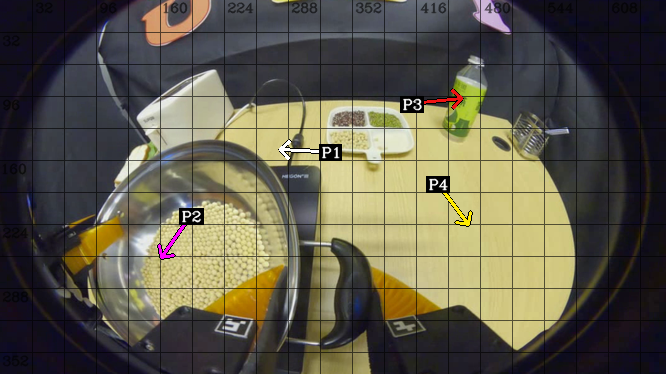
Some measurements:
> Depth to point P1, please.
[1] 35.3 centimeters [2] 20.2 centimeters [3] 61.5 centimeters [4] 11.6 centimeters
[1]
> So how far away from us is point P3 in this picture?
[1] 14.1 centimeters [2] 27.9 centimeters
[2]
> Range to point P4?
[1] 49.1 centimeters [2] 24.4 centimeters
[2]
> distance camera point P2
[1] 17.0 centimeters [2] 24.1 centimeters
[1]
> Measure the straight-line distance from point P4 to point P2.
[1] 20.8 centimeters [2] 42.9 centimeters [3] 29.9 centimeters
[2]
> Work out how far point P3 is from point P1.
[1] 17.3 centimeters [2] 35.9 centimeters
[2]
